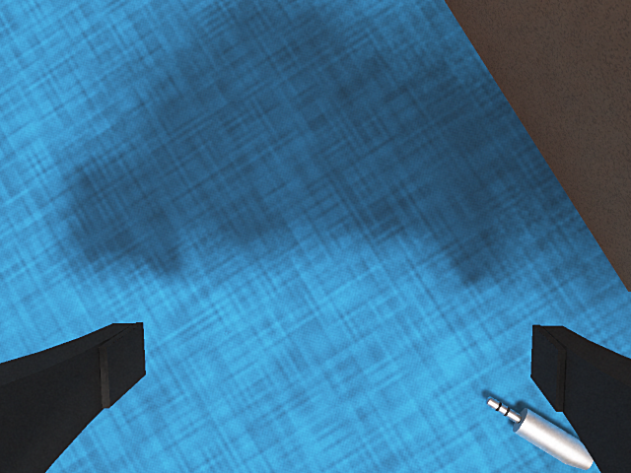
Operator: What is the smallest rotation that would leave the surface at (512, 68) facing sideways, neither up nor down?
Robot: 0 deg
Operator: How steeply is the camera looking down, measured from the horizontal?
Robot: 80 deg
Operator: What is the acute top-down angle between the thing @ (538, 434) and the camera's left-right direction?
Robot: 31 deg
